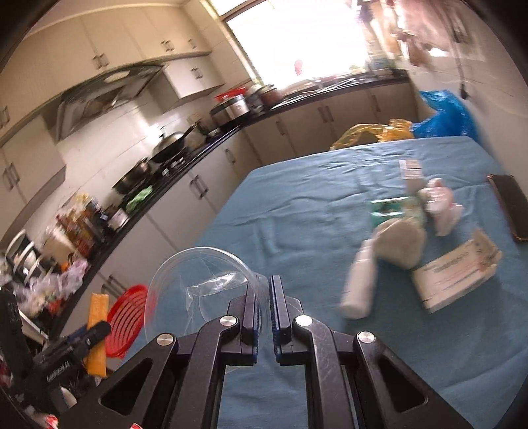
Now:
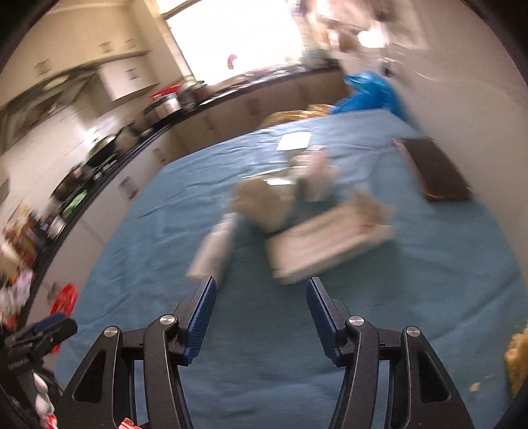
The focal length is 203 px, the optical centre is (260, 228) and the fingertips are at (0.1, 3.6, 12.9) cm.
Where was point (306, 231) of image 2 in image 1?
[443, 266]
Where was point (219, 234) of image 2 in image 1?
[366, 262]
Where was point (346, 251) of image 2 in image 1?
[471, 286]
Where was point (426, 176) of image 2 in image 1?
[513, 217]
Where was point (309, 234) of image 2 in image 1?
[444, 269]
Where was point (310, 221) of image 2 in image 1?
[444, 257]
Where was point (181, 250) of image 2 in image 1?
[310, 272]
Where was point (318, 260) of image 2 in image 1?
[454, 293]
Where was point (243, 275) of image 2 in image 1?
[389, 304]
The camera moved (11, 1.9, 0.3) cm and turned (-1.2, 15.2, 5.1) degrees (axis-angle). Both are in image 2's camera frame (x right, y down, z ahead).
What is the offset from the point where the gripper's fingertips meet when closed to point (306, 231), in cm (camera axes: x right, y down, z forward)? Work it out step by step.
In image 1: (443, 266)
Lens distortion: too large to triangulate
Estimated depth ≈ 19.6 cm
Right of the camera ≈ 4.6 cm
Down from the camera ≈ 0.3 cm
Offset = (right, down, depth) - fingertips = (4.6, 0.3, 19.6) - (0.1, 3.6, 12.9) = (4.5, -3.3, 6.7) cm
If I closed now, would that point be between the fingertips? no
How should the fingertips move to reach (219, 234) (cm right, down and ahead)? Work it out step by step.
In image 1: (366, 262)
Lens distortion: too large to triangulate
Estimated depth ≈ 22.2 cm
Right of the camera = (x - centre x) * depth / focal length = (219 - 260) * 22.2 / 203 = -4.5 cm
Down from the camera = (y - centre y) * depth / focal length = (234 - 228) * 22.2 / 203 = 0.7 cm
Offset = (right, down, depth) - fingertips = (-4.5, 0.7, 22.2) - (0.1, 3.6, 12.9) = (-4.6, -2.9, 9.3) cm
If I closed now, would that point be between the fingertips? no
